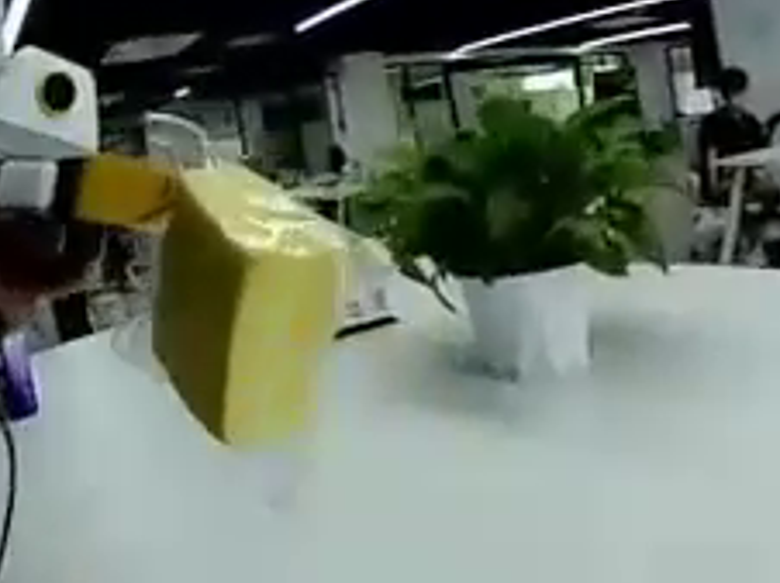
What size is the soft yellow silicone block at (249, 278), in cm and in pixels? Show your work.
True size ≈ 9.4 cm
Edge pixels: (218, 437), (269, 183)
Size in the image = √((269 − 218)² + (437 − 183)²) = 259 px
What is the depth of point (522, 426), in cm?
73.3
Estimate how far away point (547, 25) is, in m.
5.63
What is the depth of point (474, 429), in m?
0.75
